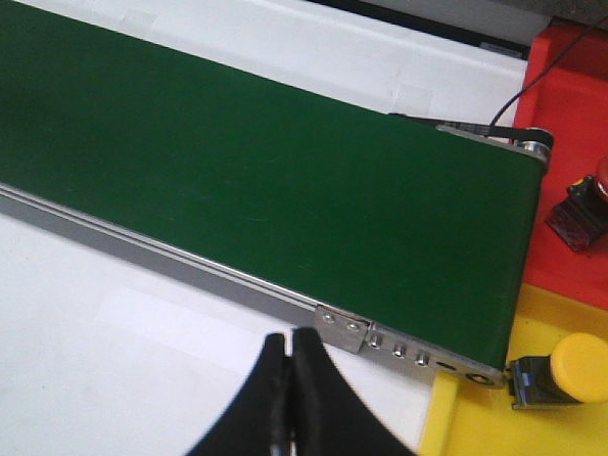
Would nudging the yellow button @ (583,360) a little to the right in the camera's view make the gap between the yellow button @ (583,360) and the gripper larger or smaller?
larger
Scanning the image from left to right, would you reach the yellow button @ (583,360) after or before the gripper?
after
Of the two upright gridlines in a rule-of-thirds overlay, which one, right or left, is closer to the red tray @ (572,102)?
right
